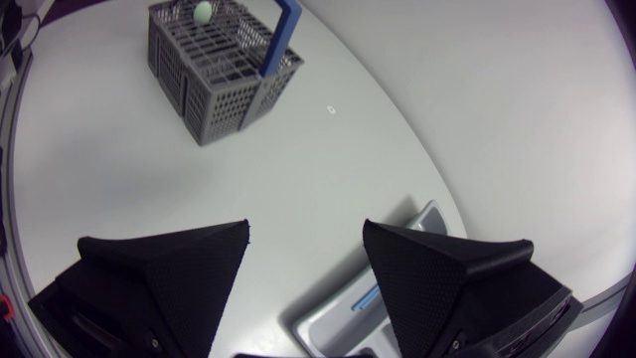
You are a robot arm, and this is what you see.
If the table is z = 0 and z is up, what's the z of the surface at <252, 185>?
0 mm
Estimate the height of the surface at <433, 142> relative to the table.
28 mm
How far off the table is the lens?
282 mm
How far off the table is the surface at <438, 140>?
46 mm
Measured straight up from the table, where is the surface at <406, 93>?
49 mm
